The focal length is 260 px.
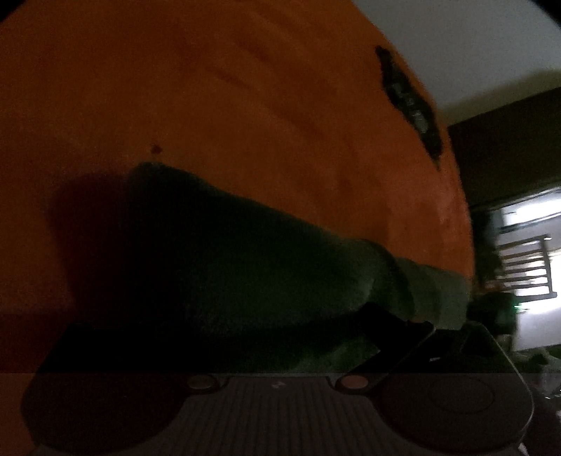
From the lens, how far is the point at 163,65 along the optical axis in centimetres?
14.5

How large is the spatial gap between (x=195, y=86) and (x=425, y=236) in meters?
0.434

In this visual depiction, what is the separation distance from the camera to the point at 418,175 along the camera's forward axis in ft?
1.494

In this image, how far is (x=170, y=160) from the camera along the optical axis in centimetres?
14.5

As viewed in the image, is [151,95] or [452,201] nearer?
[151,95]

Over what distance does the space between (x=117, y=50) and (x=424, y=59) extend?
1.284 metres

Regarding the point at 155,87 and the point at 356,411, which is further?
the point at 155,87

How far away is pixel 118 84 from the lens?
0.396ft

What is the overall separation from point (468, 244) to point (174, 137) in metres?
0.872

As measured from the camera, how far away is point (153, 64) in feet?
0.457

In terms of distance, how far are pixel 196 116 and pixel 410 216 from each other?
354mm

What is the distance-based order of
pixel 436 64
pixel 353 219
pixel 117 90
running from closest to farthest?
1. pixel 117 90
2. pixel 353 219
3. pixel 436 64

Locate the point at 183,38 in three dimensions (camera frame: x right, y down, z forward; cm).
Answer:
(-8.1, -17.1, 15.7)

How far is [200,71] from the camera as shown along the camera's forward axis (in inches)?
6.59

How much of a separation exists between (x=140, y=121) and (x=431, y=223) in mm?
519

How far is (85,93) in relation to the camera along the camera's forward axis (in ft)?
0.341

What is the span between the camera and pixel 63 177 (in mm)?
97

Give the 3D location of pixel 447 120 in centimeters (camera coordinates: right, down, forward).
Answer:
(98.0, -72.0, 117.4)

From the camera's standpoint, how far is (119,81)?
12.1cm

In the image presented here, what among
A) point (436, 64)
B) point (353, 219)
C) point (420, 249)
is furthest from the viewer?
point (436, 64)

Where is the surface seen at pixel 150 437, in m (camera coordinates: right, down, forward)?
(-0.026, 0.039, 0.037)

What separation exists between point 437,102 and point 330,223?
137.0 cm

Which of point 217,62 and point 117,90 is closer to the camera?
point 117,90
